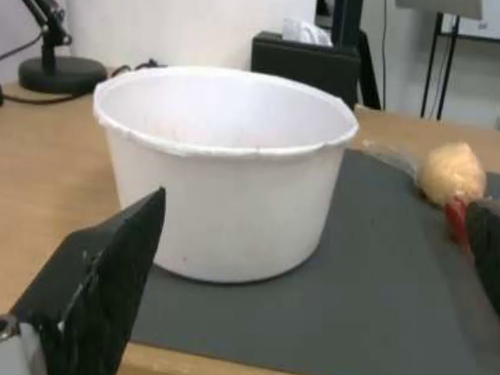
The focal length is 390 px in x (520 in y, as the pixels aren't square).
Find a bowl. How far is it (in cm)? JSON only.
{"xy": [227, 165], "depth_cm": 25.9}
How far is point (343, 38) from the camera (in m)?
0.931
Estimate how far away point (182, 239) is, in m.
0.291
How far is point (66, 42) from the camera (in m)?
0.686
